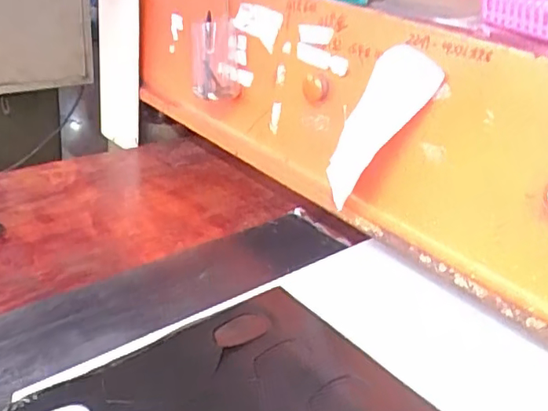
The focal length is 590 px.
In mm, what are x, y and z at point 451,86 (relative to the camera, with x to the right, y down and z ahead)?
(198, -132, 652)

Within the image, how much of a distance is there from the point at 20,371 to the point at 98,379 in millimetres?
111

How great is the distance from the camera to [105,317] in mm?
695

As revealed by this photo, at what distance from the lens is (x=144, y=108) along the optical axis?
3.925 feet

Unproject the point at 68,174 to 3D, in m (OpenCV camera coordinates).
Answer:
(-0.375, -0.057, 1.070)

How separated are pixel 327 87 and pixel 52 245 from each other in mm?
459

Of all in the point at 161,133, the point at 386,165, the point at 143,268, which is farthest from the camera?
the point at 161,133

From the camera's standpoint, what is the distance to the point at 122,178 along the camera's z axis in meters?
1.06

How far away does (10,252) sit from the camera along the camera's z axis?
2.758 ft

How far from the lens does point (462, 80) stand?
0.64 meters

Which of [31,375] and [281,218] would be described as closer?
[31,375]

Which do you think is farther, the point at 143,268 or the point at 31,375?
the point at 143,268

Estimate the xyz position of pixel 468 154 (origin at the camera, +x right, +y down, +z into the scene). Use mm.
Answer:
(215, -56, 649)

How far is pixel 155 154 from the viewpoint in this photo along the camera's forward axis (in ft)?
3.77

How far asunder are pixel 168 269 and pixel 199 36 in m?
0.39

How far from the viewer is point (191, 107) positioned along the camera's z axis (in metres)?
1.02

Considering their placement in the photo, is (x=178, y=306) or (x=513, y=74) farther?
(x=178, y=306)

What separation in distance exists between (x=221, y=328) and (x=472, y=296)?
11.44 inches

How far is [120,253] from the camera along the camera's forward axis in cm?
86.1

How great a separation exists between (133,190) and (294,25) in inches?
15.73

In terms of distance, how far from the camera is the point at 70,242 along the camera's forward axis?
869 millimetres

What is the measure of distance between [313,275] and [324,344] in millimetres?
188

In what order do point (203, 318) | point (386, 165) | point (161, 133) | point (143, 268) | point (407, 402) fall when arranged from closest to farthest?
point (407, 402) < point (203, 318) < point (386, 165) < point (143, 268) < point (161, 133)
